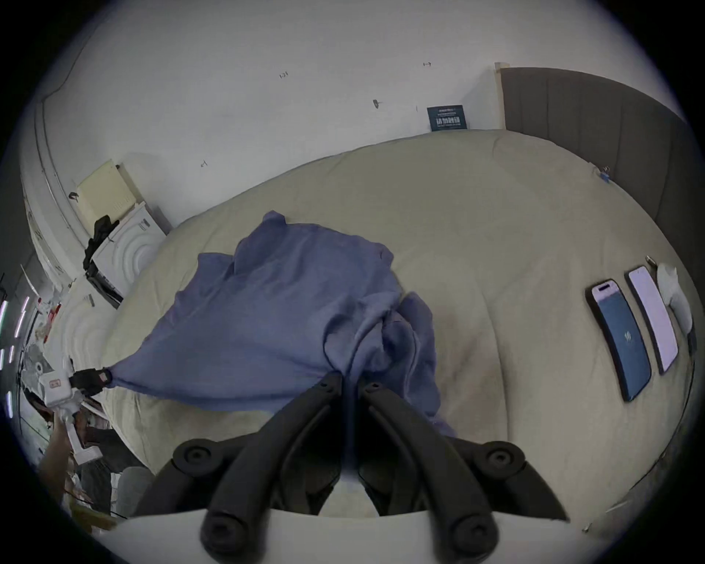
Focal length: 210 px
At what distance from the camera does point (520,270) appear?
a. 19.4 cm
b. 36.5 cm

a. 19.4 cm

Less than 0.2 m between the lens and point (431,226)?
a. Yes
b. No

b. No

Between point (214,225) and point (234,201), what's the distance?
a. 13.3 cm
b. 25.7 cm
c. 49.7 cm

b. 25.7 cm

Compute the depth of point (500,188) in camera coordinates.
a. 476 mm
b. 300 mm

b. 300 mm

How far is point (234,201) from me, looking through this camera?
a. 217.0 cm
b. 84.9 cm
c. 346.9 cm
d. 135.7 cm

b. 84.9 cm

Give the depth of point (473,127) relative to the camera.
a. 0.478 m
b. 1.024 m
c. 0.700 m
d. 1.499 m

c. 0.700 m

